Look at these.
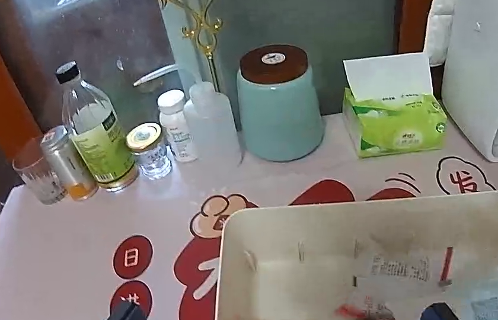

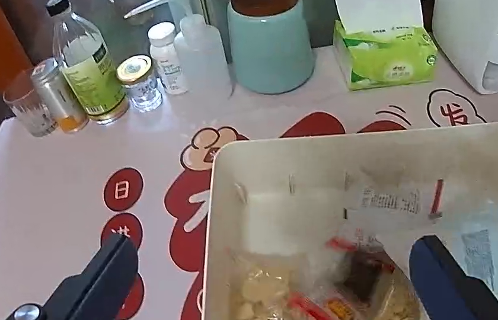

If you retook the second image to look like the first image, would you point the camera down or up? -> Up.
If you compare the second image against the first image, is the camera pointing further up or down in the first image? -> Up.
